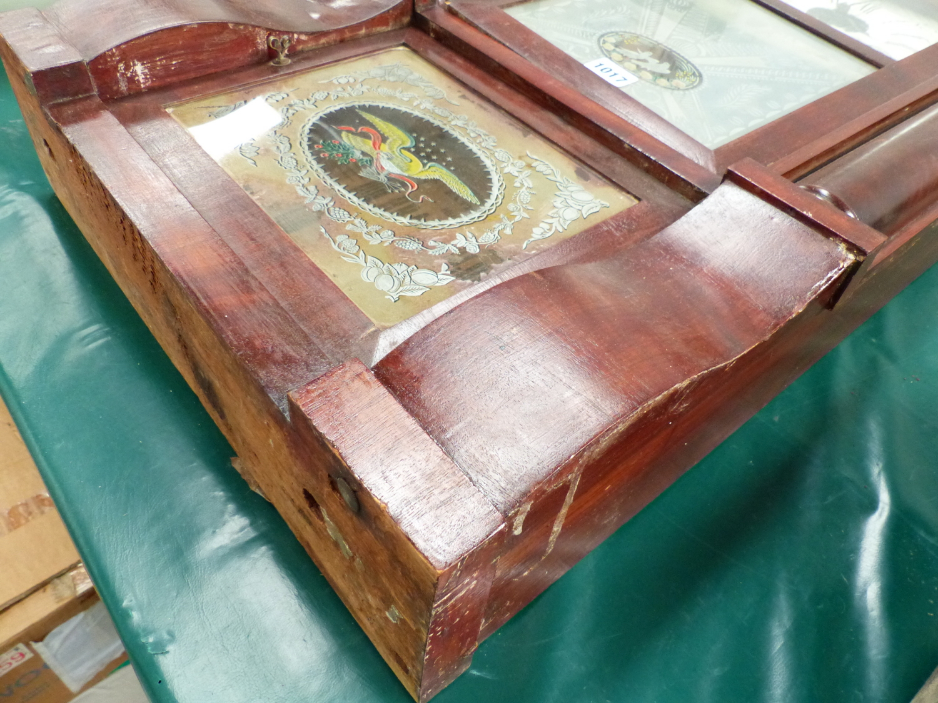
1. Order point (898,578) and point (238,315) by distance to the camera: which is closest? Answer in a sentence.
Point (238,315) sits closer.
2. What's the depth to the reverse painted glass panel located at (396,175)? Answer in a sentence.
The reverse painted glass panel located at (396,175) sits about 57.7 centimetres away.
3. Depth order question: does point (5,228) come after point (204,129) going away from the camera?
Yes.
